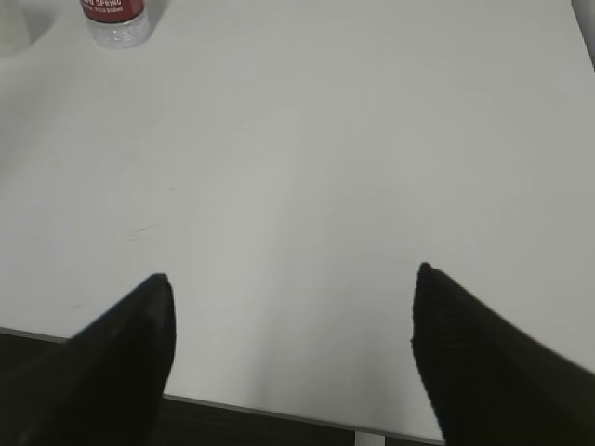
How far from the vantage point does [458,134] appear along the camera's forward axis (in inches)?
18.11

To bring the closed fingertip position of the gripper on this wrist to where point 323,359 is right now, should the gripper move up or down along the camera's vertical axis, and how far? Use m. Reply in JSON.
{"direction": "down", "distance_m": 0.083}

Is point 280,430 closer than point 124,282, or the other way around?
point 280,430

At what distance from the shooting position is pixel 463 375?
9.2cm

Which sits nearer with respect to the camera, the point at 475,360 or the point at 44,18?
the point at 475,360

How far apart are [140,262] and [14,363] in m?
0.103

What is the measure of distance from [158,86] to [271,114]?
120mm

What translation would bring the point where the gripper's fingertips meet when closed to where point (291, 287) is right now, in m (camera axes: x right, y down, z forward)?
(-0.005, 0.037, 0.231)

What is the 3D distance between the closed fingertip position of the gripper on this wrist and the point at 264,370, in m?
0.215

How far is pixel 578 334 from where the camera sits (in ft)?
1.145

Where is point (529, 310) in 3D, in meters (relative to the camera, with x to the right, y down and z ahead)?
(0.179, 0.081, 0.357)

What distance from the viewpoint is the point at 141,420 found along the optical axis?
0.317 feet

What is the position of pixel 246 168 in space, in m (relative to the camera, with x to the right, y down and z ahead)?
(-0.048, -0.034, 0.415)

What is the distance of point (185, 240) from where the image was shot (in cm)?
36.9

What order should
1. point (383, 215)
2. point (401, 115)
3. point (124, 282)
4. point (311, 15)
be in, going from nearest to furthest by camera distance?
point (124, 282) < point (383, 215) < point (401, 115) < point (311, 15)

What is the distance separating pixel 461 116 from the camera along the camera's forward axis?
0.475 metres

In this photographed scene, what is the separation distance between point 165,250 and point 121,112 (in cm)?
16.1

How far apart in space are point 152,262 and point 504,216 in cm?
30.2

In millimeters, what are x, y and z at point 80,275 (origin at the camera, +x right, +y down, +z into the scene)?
(-164, 52, 344)

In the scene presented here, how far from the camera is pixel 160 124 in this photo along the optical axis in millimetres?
436

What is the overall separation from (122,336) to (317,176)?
337 mm

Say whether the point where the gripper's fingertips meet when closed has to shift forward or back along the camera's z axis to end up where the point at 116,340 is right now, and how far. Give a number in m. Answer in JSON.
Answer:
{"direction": "back", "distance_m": 0.036}

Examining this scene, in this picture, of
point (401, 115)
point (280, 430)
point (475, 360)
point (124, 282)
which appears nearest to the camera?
point (475, 360)

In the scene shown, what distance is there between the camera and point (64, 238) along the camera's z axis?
1.184 ft

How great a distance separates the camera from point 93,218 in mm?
373

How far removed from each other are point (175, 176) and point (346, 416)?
0.239 meters
